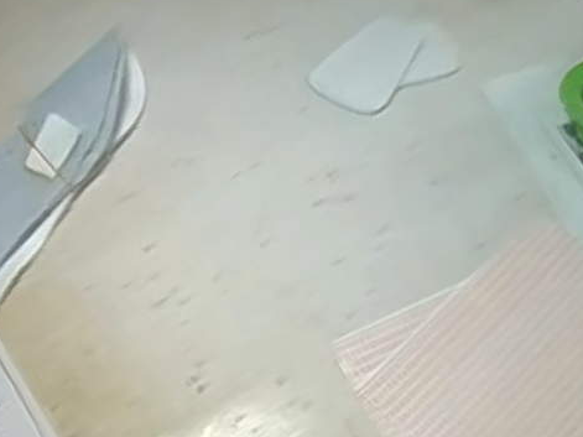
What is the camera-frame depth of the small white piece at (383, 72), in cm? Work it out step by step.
Edges: (318, 94), (441, 29)
Actual size across the view ≈ 11.9 cm
Size in the image = √((441 − 318)² + (94 − 29)²) = 139 px
Focal length ≈ 860 px
Distance from the camera = focal length × actual size / size in the image = 860 × 11.9 / 139 = 73.6 cm
